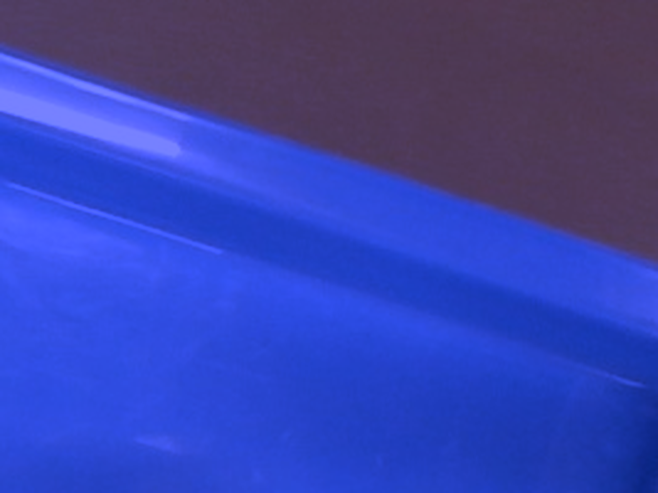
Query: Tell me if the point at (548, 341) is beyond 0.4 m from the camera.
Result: Nope
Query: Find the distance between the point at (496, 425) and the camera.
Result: 0.220 m
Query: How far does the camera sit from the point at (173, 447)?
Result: 0.219 m
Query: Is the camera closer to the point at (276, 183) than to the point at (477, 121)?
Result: Yep
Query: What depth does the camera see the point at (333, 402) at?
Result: 0.220 m
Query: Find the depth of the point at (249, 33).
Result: 0.224 m
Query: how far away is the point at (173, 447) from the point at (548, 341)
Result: 0.089 m
